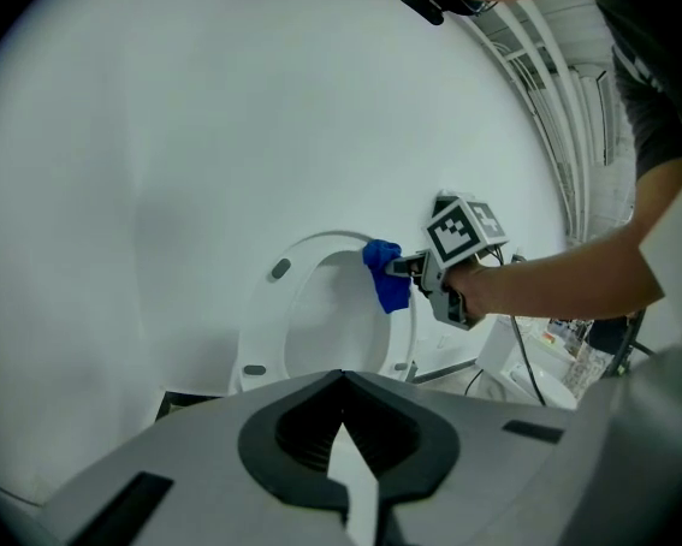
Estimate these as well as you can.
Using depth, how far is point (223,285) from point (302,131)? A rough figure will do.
54cm.
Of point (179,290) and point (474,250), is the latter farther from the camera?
No.
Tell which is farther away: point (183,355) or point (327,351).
Point (183,355).
